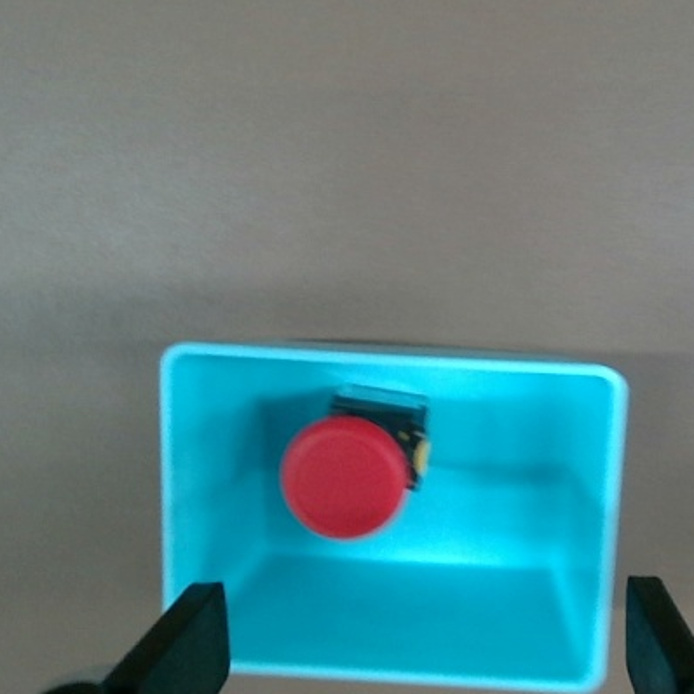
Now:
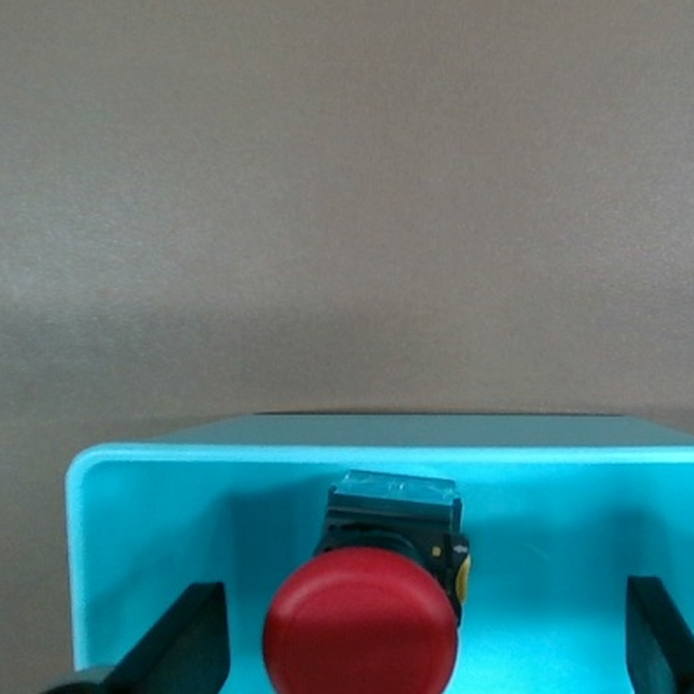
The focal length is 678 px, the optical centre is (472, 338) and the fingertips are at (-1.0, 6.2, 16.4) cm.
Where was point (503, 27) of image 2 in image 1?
[476, 56]
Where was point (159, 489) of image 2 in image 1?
[215, 385]
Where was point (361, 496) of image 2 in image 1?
[354, 398]
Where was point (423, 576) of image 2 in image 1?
[385, 439]
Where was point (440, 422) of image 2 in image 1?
[414, 350]
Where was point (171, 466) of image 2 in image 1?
[227, 363]
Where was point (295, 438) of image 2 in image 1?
[312, 346]
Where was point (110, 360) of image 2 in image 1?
[179, 295]
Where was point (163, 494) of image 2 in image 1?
[217, 389]
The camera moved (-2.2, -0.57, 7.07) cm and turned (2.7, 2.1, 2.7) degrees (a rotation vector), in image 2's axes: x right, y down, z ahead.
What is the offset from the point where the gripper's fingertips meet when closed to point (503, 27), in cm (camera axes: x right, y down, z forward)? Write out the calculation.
In image 1: (476, 56)
Lens distortion: small
Corrected for the turn = (476, 56) rotated by (-2.7, -2.1, -2.7) degrees = (439, 93)
Shift in y = 93 - 27 = 66 px
Pixels from centre = 93 - 338 = -245 px
Depth = (focal length * move down - pixels from centre * move ahead) / shift = (678 * (-0.57) - (-245) * 7.07) / 66 = (-386.46 - (-1732.15)) / 66 = 1345.69 / 66 = 20.4 cm
Right of the camera = (x - centre x) * depth / focal length = (503 - 472) * 20.4 / 678 = 0.9 cm
Down from the camera = (y - centre y) * depth / focal length = (27 - 338) * 20.4 / 678 = -9.4 cm
From the fingertips = (right, down, depth) - fingertips = (0.9, -9.4, 20.4) - (-1.0, 6.2, 16.4) = (1.9, -15.6, 4.0) cm
Is that point where the fingertips would close? no
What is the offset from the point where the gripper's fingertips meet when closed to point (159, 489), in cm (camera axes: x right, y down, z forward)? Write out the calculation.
In image 1: (215, 385)
Lens distortion: small
Corrected for the turn = (215, 385) rotated by (-2.7, -2.1, -2.7) degrees = (188, 431)
Shift in y = 431 - 489 = -58 px
Pixels from centre = 431 - 338 = 93 px
Depth = (focal length * move down - pixels from centre * move ahead) / shift = (678 * (-0.57) - 93 * 7.07) / (-58) = (-386.46 - 657.51) / (-58) = -1043.97 / (-58) = 18.0 cm
Right of the camera = (x - centre x) * depth / focal length = (159 - 472) * 18.0 / 678 = -8.3 cm
Down from the camera = (y - centre y) * depth / focal length = (489 - 338) * 18.0 / 678 = 4.0 cm
From the fingertips = (right, down, depth) - fingertips = (-8.3, 4.0, 18.0) - (-1.0, 6.2, 16.4) = (-7.3, -2.2, 1.6) cm
Is that point where the fingertips would close? no
